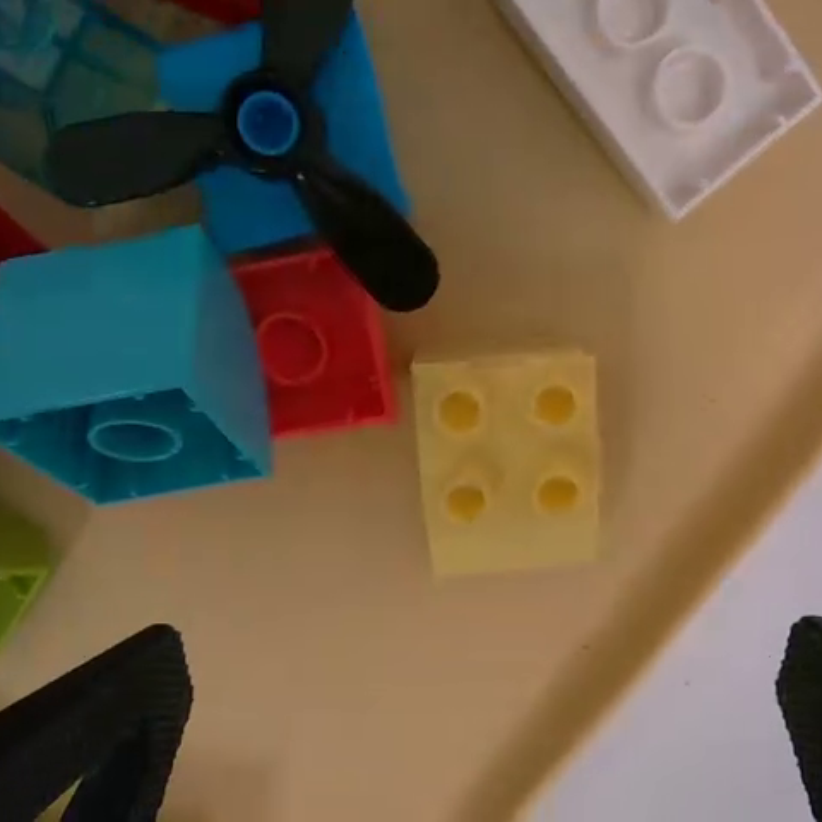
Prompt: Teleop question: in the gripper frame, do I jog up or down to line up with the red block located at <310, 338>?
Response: For pointing at the red block located at <310, 338>, the required vertical shift in the gripper's frame is up.

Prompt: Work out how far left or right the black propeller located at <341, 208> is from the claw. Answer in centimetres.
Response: My estimate is 2 centimetres left.

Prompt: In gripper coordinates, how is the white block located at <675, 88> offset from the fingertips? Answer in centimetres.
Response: Move 3 centimetres right, 7 centimetres up and 6 centimetres forward.

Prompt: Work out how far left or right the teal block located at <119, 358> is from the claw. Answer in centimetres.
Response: My estimate is 5 centimetres left.

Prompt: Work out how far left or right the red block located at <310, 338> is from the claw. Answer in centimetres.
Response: My estimate is 3 centimetres left.

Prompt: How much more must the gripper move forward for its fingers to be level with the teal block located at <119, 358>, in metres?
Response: Still 0.02 metres.

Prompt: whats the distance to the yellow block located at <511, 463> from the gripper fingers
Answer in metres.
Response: 0.04 metres in a straight line.

